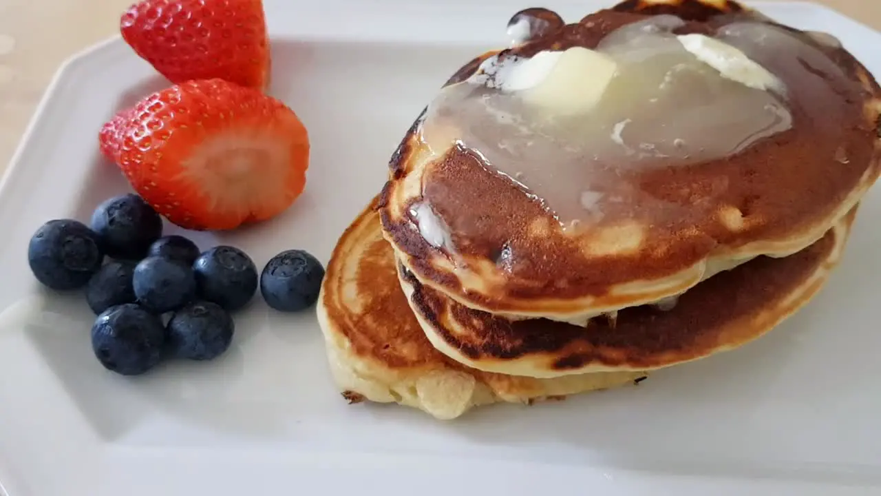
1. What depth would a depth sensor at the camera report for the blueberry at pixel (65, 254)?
0.234 metres from the camera.
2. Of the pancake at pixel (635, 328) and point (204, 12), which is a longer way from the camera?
Point (204, 12).
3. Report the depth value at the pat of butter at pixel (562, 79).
Approximately 0.230 metres.
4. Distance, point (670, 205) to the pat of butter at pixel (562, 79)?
It comes to 0.035 metres.
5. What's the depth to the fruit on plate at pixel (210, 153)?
0.248 metres, roughly.
